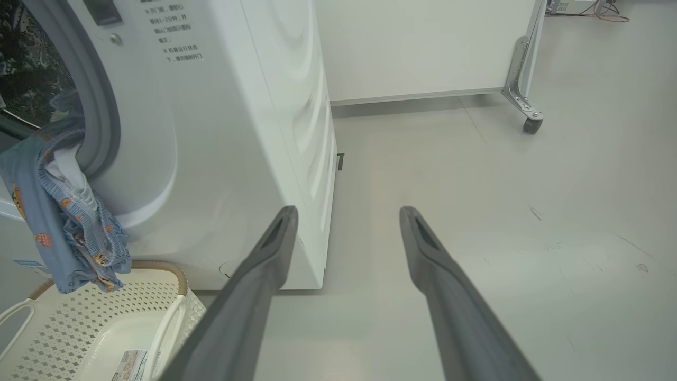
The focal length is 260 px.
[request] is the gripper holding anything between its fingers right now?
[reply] no, there's nothing between the fingers.
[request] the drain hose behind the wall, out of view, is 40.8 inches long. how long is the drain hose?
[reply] the drain hose is 40.8 inches long.
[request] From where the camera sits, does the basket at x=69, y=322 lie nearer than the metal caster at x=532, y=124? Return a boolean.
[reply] true
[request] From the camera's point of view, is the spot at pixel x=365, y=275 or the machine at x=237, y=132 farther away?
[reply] the spot at pixel x=365, y=275
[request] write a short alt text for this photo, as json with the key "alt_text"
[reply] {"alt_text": "a gripper's two grey fingers in front of a white front-loading machine with blue clothing hanging out of its round opening"}
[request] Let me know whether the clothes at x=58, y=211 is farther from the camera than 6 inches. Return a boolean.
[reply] true
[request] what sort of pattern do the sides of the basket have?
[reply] they're covered in rows of small holes.
